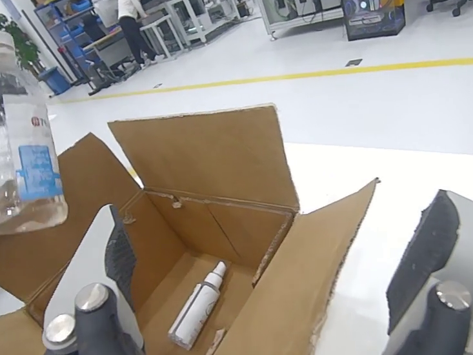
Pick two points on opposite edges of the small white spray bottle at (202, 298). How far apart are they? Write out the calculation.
True size ≈ 13.9 cm
Endpoints: (177, 344), (223, 262)
Apparent size = √((223 − 177)² + (344 − 262)²) = 94 px
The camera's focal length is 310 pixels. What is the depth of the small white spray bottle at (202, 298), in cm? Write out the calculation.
Depth = focal length × true size ÷ apparent size = 310 × 13.9 ÷ 94 = 45.8 cm
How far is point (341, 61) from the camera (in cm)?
267.4
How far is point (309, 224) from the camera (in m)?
0.311
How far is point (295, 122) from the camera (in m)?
2.114
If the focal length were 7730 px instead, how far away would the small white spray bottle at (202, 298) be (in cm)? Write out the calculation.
Depth = focal length × true size ÷ apparent size = 7730 × 13.9 ÷ 94 = 1143.1 cm
